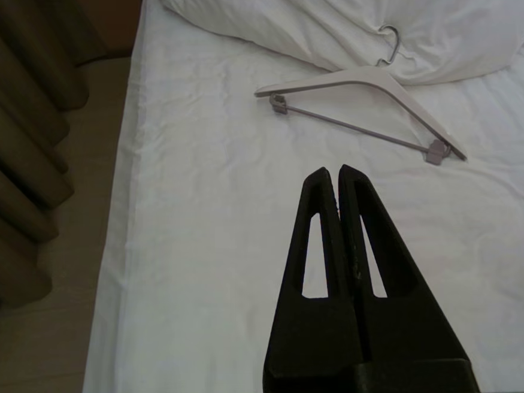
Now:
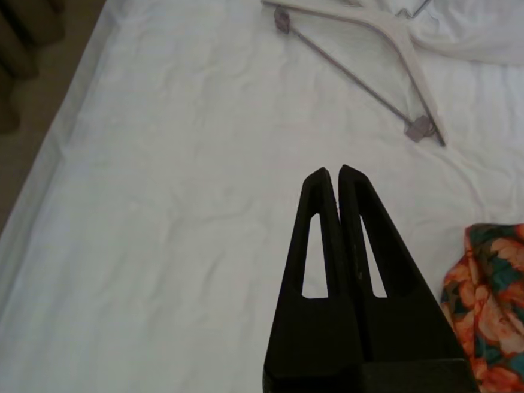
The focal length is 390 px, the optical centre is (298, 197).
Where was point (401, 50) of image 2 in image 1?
[392, 92]
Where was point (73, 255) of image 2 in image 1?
[164, 378]
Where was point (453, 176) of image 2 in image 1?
[485, 182]
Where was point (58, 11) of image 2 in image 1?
[63, 172]
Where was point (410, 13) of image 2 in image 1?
[387, 60]
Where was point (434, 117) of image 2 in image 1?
[445, 137]
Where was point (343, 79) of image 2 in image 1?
[350, 134]
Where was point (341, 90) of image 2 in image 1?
[352, 143]
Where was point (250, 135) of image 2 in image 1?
[288, 209]
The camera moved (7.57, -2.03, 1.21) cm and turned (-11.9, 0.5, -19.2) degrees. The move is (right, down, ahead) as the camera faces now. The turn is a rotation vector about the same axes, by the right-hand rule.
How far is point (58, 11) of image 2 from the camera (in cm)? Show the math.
Same point in image 1: (63, 172)
Lens distortion: small
With the camera's turn undone = (63, 172) rotated by (11.9, -0.5, 19.2) degrees = (81, 6)
Shift in x = 81 - 58 = 23 px
Pixels from centre = 81 - 298 = -217 px
Depth = (focal length * move right - pixels from centre * move ahead) / shift = (390 * 7.57 - (-217) * 1.21) / 23 = (2952.3 - (-262.57)) / 23 = 3214.87 / 23 = 139.8 cm
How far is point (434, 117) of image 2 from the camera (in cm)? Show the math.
Same point in image 1: (445, 137)
Lens distortion: small
With the camera's turn undone = (445, 137) rotated by (11.9, -0.5, 19.2) degrees = (473, 107)
Shift in x = 473 - 434 = 39 px
Pixels from centre = 473 - 298 = 175 px
Depth = (focal length * move right - pixels from centre * move ahead) / shift = (390 * 7.57 - 175 * 1.21) / 39 = (2952.3 - 211.75) / 39 = 2740.55 / 39 = 70.3 cm
